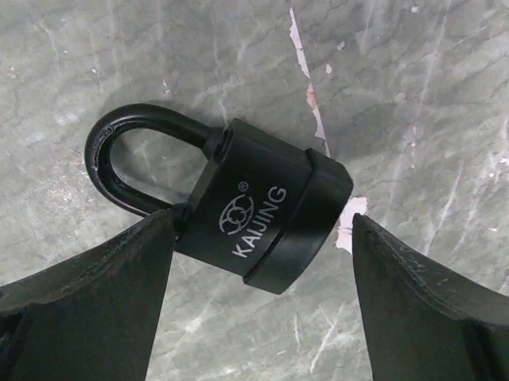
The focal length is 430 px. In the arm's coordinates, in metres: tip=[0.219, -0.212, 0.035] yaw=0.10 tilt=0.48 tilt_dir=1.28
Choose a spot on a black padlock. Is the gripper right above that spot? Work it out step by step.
Black padlock: pixel (255, 217)
Where the gripper would land: (262, 221)
Offset right in the image ~ -0.002 m
Offset up in the image ~ 0.002 m
Image right, in the arm's axes = (cos(yaw), sin(yaw)) = (cos(0.10), sin(0.10)) = (0.995, 0.100)
Image up, in the arm's axes = (-sin(yaw), cos(yaw)) = (-0.100, 0.995)
Move = offset right * image right + offset up * image up = -0.002 * (0.995, 0.100) + 0.002 * (-0.100, 0.995) = (-0.002, 0.002) m
Target = tip + move = (0.219, -0.212) + (-0.002, 0.002) = (0.217, -0.210) m
Distance to move = sqrt((-0.002)**2 + 0.002**2) = 0.003 m
Lined up (within 0.02 m)? 0.003 < 0.02, so yes
